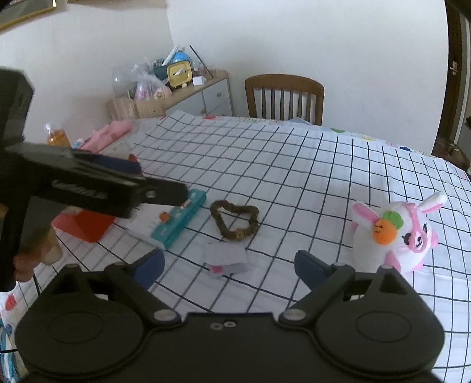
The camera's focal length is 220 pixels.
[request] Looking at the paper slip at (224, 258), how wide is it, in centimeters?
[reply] 5.0 centimeters
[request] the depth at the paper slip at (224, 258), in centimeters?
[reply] 25.7 centimeters
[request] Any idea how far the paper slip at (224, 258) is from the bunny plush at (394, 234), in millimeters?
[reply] 191 millimeters
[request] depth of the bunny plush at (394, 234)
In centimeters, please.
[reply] 16.1 centimeters
